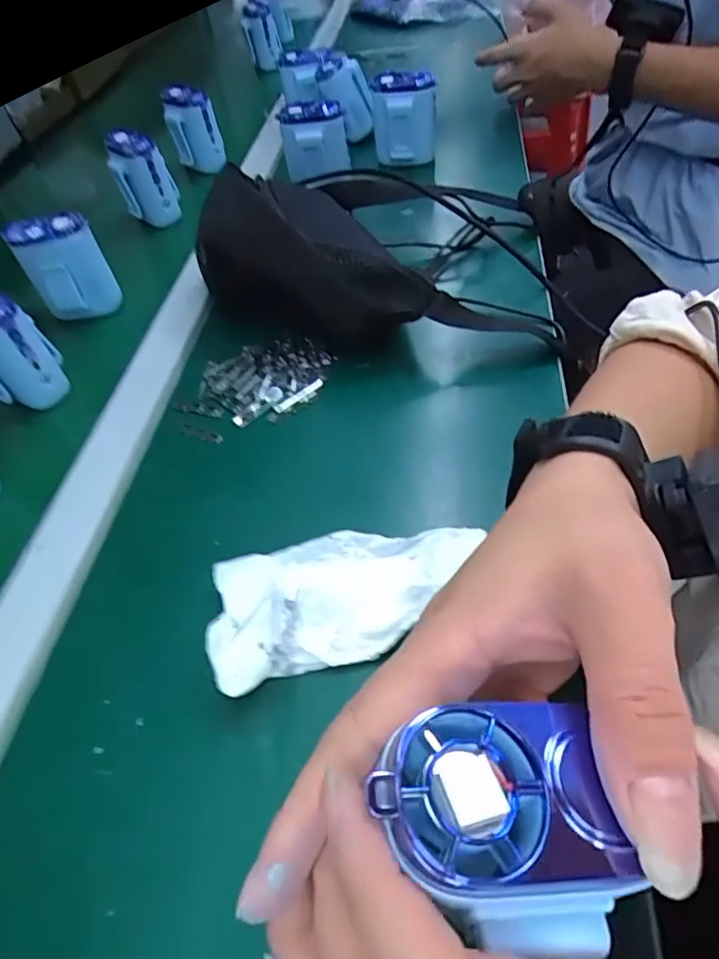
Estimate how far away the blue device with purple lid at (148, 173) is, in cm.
62.4
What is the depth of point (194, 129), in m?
0.671
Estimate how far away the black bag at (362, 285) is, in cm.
47.4
